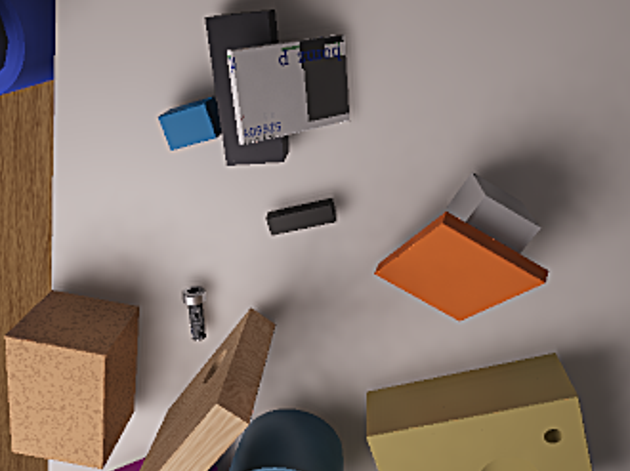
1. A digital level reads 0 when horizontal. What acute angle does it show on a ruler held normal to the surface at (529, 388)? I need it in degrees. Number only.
0
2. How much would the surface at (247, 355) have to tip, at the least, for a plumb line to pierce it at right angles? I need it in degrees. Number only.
90
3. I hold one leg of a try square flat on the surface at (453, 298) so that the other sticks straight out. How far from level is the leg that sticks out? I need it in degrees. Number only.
51
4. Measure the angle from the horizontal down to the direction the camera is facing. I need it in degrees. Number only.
67
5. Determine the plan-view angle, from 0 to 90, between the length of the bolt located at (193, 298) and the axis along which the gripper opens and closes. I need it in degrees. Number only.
87
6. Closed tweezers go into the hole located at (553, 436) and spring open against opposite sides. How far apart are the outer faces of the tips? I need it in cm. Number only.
1.4
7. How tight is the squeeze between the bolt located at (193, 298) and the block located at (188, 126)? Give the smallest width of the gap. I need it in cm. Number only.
12.0
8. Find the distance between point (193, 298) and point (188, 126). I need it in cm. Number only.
14.1
